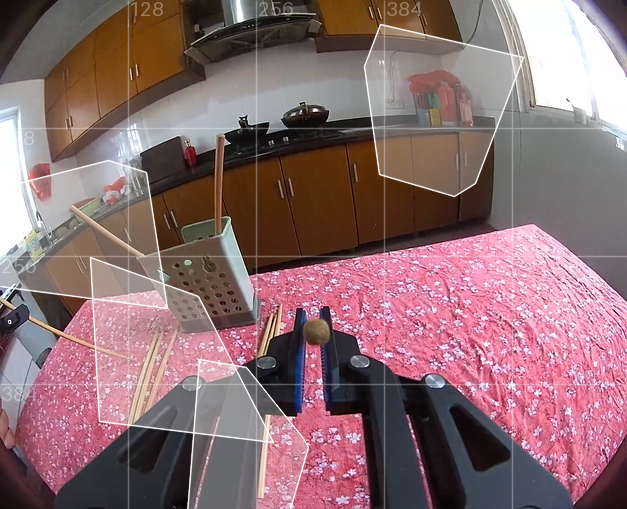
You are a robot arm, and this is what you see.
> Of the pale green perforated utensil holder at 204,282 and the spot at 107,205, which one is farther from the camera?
the spot at 107,205
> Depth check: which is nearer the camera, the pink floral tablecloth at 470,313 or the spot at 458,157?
the pink floral tablecloth at 470,313
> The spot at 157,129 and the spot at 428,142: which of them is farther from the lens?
the spot at 157,129
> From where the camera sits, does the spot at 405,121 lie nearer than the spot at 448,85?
no
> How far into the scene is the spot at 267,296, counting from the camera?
0.37m
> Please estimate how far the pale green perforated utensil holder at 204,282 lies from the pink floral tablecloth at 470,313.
0.34m
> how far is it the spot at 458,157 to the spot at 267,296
1.56m
